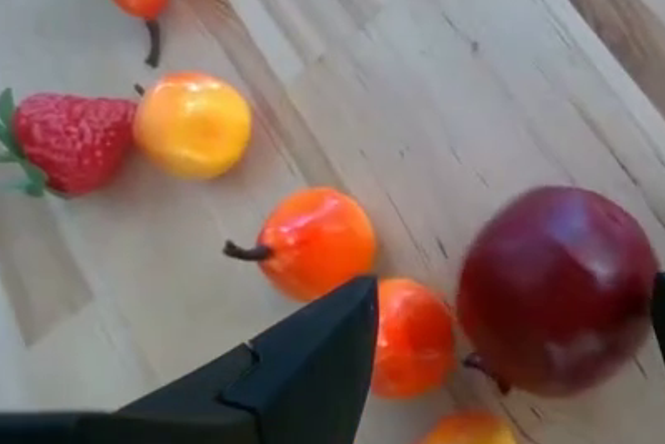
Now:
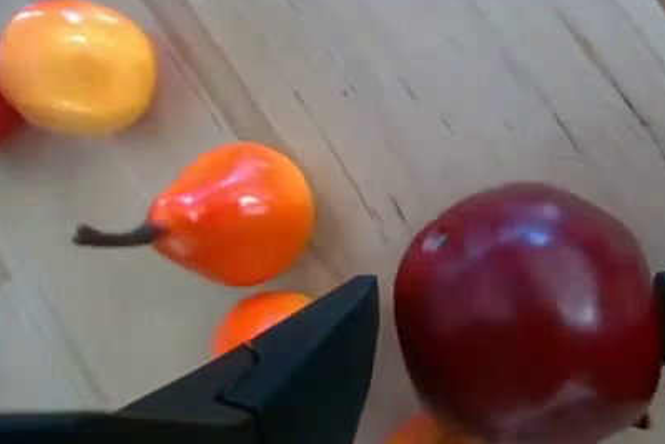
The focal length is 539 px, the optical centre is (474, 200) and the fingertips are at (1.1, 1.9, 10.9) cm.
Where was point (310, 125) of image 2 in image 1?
[372, 178]
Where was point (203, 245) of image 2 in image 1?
[295, 265]
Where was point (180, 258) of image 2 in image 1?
[277, 275]
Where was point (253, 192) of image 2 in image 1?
[333, 225]
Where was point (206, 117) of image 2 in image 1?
[285, 169]
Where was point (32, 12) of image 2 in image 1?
[169, 81]
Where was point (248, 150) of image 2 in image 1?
[327, 194]
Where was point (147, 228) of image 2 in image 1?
[261, 248]
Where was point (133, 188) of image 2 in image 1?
[216, 226]
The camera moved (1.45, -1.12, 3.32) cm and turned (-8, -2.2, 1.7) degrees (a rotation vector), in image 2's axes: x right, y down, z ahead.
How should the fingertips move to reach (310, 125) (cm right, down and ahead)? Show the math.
Same point in image 1: (372, 178)
Lens distortion: small
Corrected for the turn = (372, 178) rotated by (8, 2.2, -1.7) degrees = (390, 105)
Parallax in x = 390 - 310 = 80 px
Pixels from centre = 390 - 474 = -84 px
Depth = (focal length * move right - pixels from centre * move ahead) / parallax = (539 * 1.45 - (-84) * 3.32) / 80 = (781.55 - (-278.88)) / 80 = 1060.43 / 80 = 13.3 cm
Right of the camera = (x - centre x) * depth / focal length = (310 - 474) * 13.3 / 539 = -4.0 cm
Down from the camera = (y - centre y) * depth / focal length = (125 - 200) * 13.3 / 539 = -1.9 cm
From the fingertips = (right, down, depth) - fingertips = (-4.0, -1.9, 13.3) - (1.1, 1.9, 10.9) = (-5.1, -3.8, 2.4) cm
Between the fingers? no
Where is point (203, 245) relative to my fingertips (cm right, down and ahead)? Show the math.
Same point in image 1: (295, 265)
Lens distortion: small
Corrected for the turn = (295, 265) rotated by (8, 2.2, -1.7) degrees = (320, 194)
Parallax in x = 320 - 203 = 117 px
Pixels from centre = 320 - 474 = -154 px
Depth = (focal length * move right - pixels from centre * move ahead) / parallax = (539 * 1.45 - (-154) * 3.32) / 117 = (781.55 - (-511.28)) / 117 = 1292.83 / 117 = 11.0 cm
Right of the camera = (x - centre x) * depth / focal length = (203 - 474) * 11.0 / 539 = -5.5 cm
Down from the camera = (y - centre y) * depth / focal length = (245 - 200) * 11.0 / 539 = 0.9 cm
From the fingertips = (right, down, depth) - fingertips = (-5.5, 0.9, 11.0) - (1.1, 1.9, 10.9) = (-6.6, -1.0, 0.1) cm
Between the fingers? no
